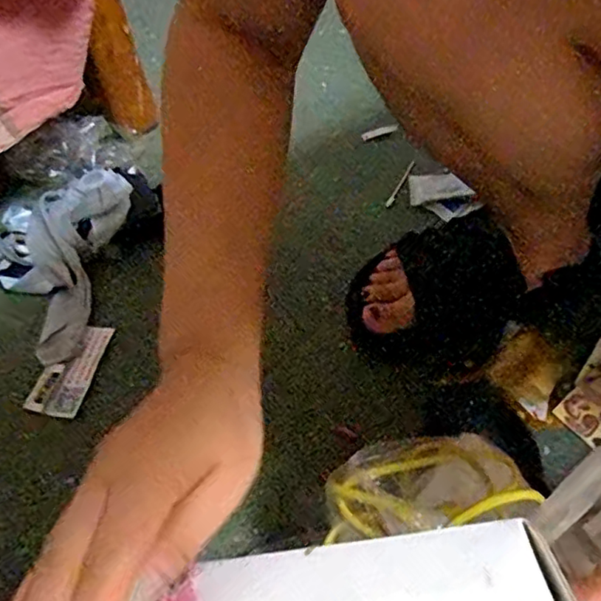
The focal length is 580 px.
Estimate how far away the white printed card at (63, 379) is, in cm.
55.5
